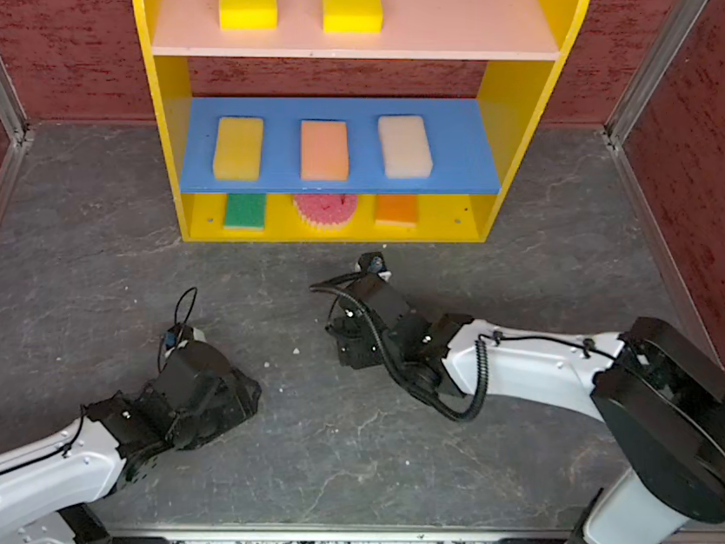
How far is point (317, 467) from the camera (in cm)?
83.7
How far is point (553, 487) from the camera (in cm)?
82.2
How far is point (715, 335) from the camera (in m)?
1.007
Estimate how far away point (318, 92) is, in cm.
118.7
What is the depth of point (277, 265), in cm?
103.7
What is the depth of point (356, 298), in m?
0.707
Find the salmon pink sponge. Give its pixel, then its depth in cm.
(324, 143), 98.3 cm
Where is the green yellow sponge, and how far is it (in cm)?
(244, 210), 107.1 cm
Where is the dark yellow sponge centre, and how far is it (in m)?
(238, 152), 0.980 m
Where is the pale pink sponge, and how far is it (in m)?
(406, 144), 0.991 m
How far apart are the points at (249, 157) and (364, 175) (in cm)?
18.0
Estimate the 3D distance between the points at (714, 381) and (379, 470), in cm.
46.0
